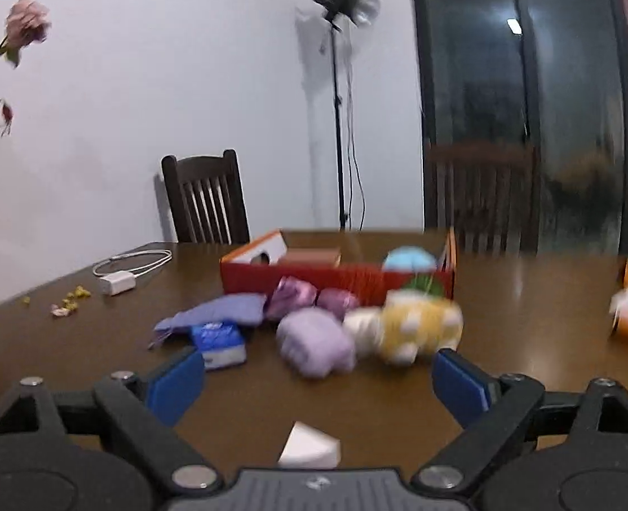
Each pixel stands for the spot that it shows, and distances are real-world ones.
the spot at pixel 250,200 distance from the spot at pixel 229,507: 1660 mm
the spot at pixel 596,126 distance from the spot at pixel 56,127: 2326 mm
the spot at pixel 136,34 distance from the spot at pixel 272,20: 940 mm
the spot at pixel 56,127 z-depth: 787 mm
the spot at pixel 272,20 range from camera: 1731 mm
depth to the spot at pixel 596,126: 1773 mm
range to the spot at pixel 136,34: 979 mm
